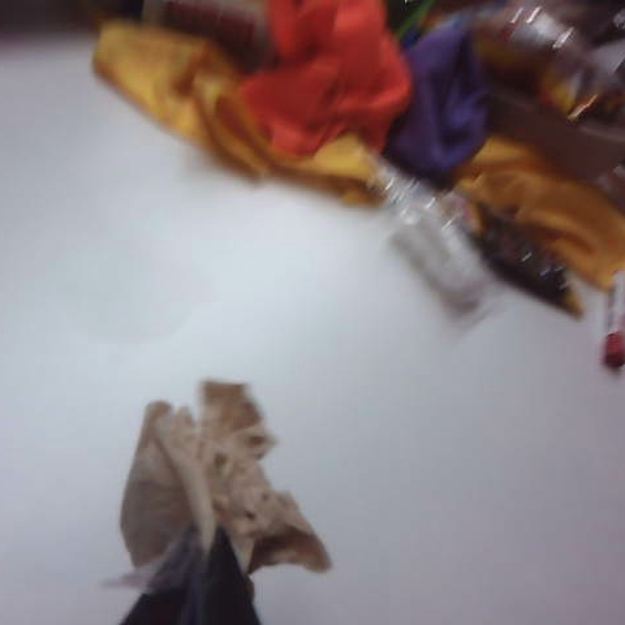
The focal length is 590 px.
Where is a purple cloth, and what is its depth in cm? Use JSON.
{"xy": [440, 130], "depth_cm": 55.1}
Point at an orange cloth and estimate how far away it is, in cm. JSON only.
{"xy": [339, 78], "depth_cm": 48.8}
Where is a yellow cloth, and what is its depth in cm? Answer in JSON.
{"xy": [568, 214], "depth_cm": 56.7}
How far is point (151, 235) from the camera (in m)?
0.36
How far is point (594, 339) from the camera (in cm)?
51.1
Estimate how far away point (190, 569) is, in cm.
8.7
